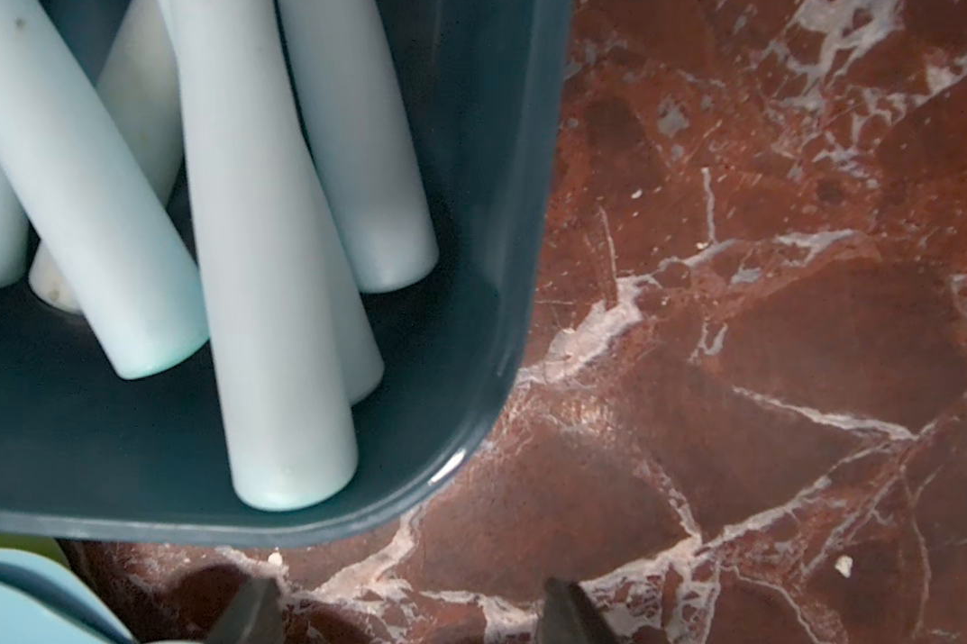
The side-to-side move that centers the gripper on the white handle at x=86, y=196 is 6.7 cm left.
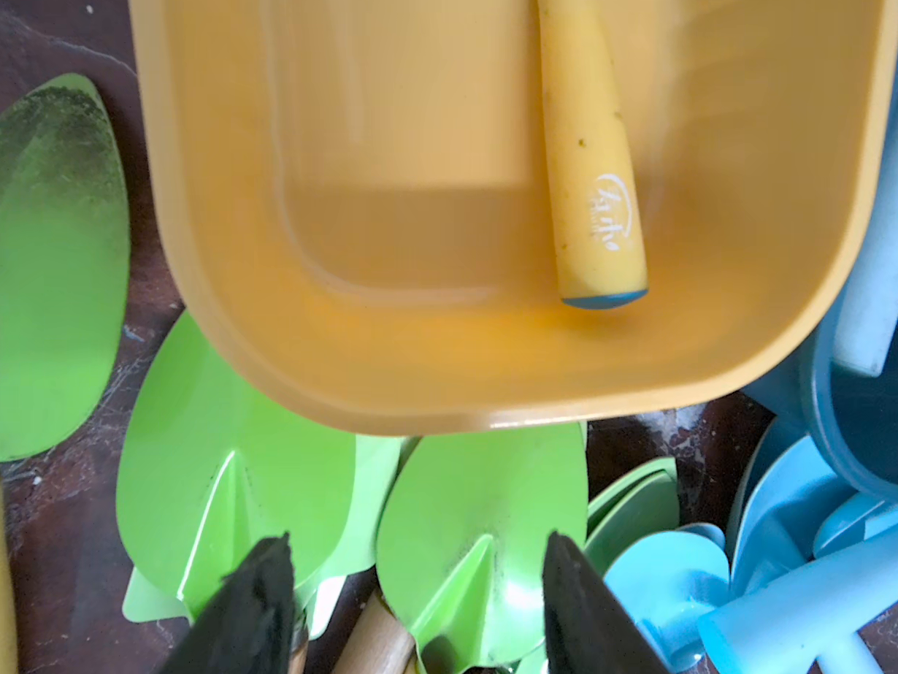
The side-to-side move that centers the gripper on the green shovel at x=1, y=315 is 11.0 cm left.
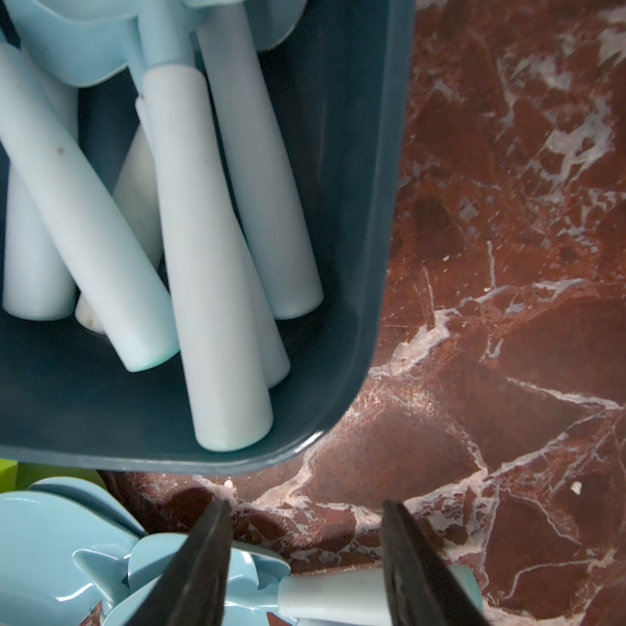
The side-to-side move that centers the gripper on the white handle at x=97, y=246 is 7.0 cm left.
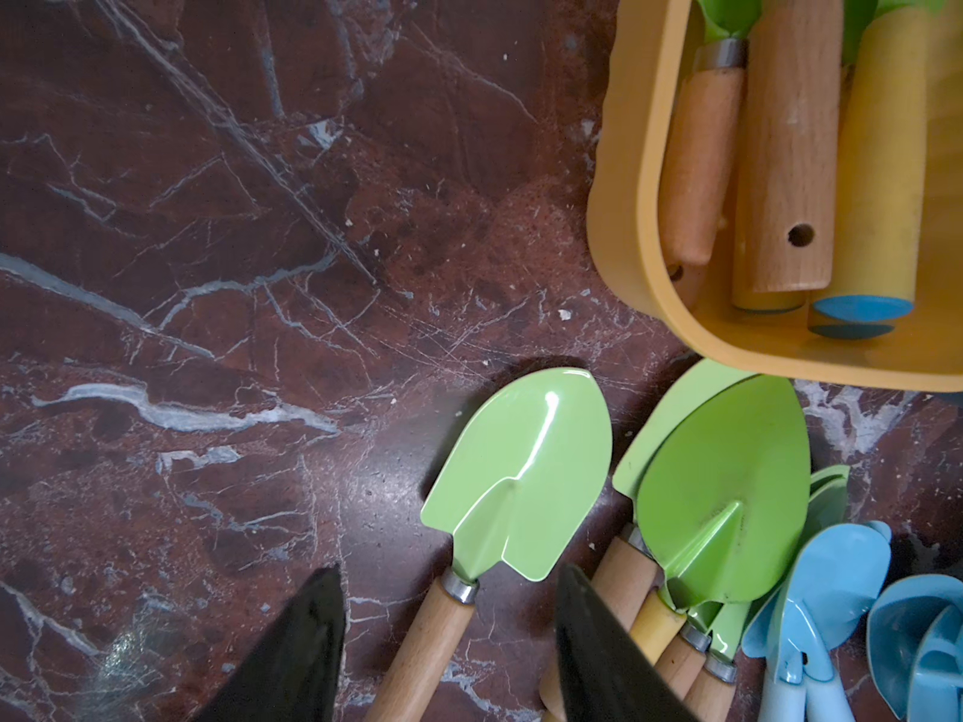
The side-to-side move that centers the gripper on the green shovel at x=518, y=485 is 3.5 cm right.
